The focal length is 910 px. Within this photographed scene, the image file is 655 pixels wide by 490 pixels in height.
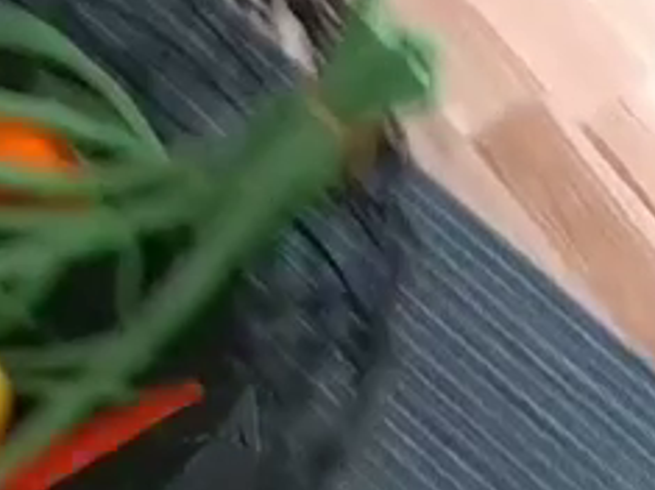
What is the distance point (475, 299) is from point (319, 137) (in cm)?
10.6

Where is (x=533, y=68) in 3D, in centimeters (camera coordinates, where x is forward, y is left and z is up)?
(38.8, -9.1, 7.7)

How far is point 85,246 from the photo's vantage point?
0.327 metres

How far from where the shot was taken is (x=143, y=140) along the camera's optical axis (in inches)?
13.32

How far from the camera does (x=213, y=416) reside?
0.318ft

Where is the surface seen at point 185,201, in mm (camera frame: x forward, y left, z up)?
(318, 48, 15)

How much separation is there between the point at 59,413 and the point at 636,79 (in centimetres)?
27.0

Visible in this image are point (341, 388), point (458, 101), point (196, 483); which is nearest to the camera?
point (196, 483)

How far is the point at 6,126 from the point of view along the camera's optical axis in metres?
0.329

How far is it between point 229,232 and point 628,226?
0.168 metres

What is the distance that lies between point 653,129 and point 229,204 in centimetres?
19.1

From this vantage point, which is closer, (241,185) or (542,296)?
(241,185)

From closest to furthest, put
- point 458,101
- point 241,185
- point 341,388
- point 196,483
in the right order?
1. point 196,483
2. point 241,185
3. point 341,388
4. point 458,101

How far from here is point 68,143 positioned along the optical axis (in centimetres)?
33.6

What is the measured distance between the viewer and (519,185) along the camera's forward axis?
0.370m

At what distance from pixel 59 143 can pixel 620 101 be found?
9.01 inches

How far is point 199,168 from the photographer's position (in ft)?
1.042

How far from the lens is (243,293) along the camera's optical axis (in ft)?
1.151

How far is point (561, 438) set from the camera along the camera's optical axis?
1.100ft

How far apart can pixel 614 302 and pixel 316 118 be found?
0.151 metres

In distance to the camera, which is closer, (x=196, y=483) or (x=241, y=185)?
(x=196, y=483)

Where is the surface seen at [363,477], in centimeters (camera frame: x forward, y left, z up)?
(33.0, -1.4, -8.5)

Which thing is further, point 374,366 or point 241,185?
point 374,366
